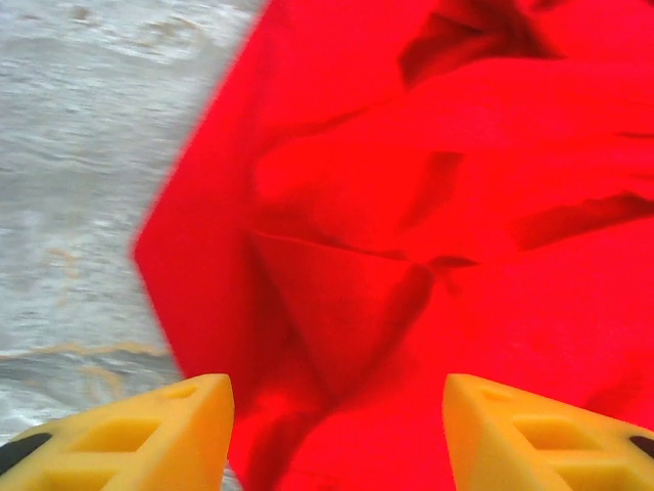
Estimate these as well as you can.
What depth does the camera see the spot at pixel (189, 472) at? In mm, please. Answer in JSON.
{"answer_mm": 69}
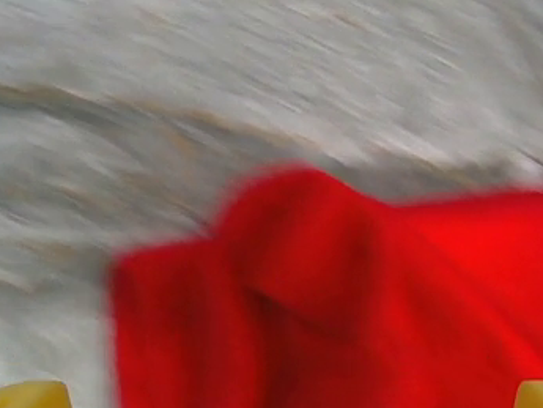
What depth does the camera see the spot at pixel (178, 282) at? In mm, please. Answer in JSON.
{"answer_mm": 185}
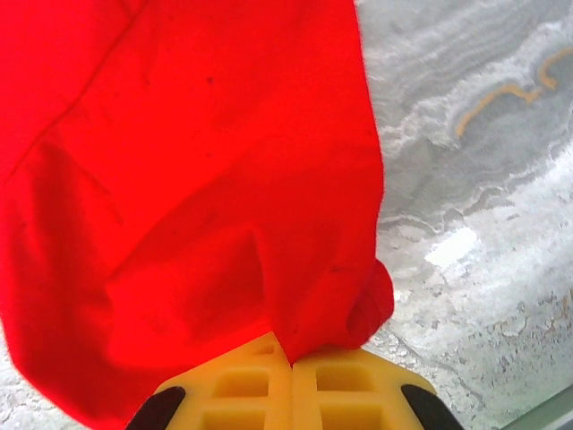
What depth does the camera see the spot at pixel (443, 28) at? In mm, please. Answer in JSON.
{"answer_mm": 123}
